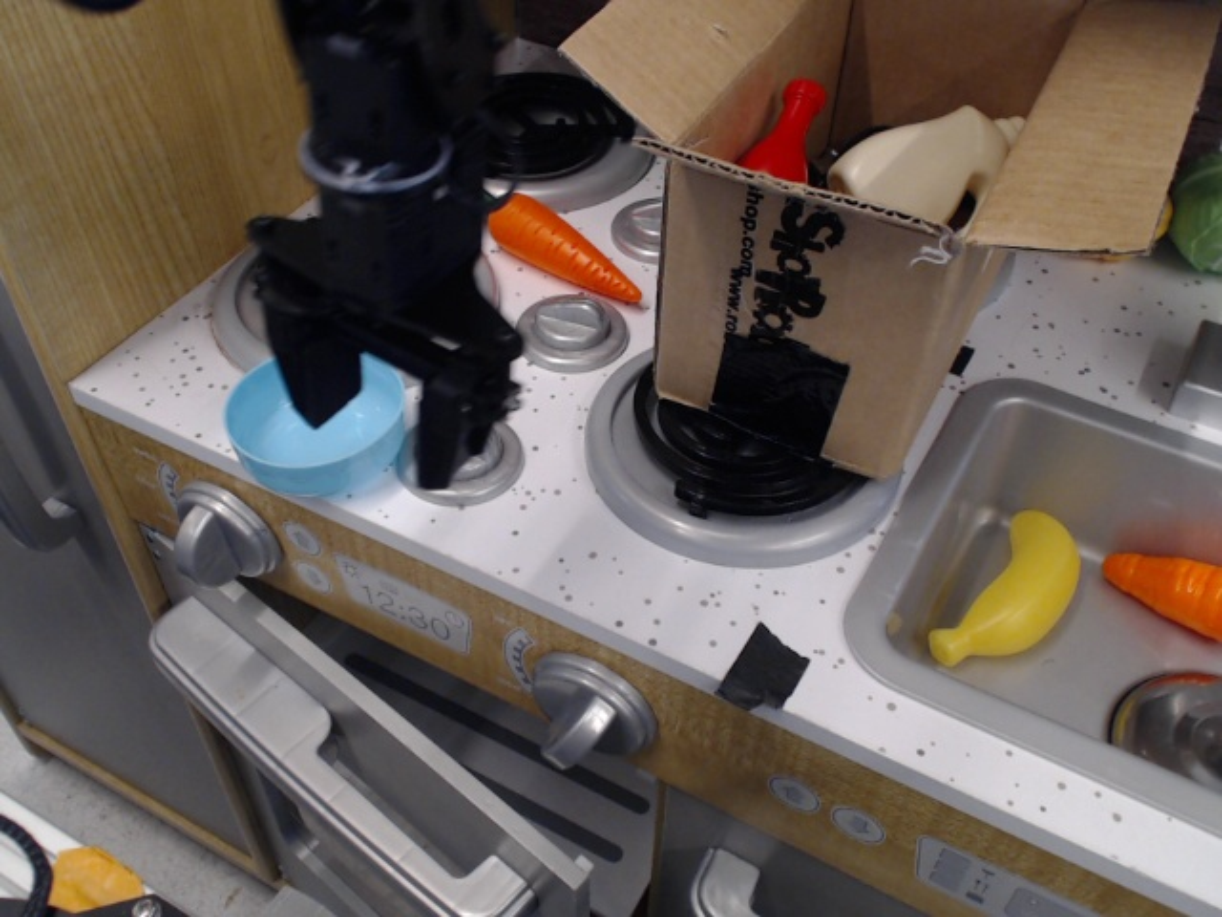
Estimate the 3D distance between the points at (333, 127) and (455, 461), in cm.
11.0
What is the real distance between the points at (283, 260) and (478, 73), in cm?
9.8
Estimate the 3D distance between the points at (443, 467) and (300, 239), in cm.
8.3
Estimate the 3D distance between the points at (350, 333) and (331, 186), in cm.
6.9
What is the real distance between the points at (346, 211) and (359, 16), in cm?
5.2
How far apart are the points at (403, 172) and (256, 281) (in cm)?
9.4
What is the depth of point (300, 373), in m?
0.383
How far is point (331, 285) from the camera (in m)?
0.347
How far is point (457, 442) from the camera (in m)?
0.358
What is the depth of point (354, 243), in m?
0.330
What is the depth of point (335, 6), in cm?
30.1
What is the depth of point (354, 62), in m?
0.289
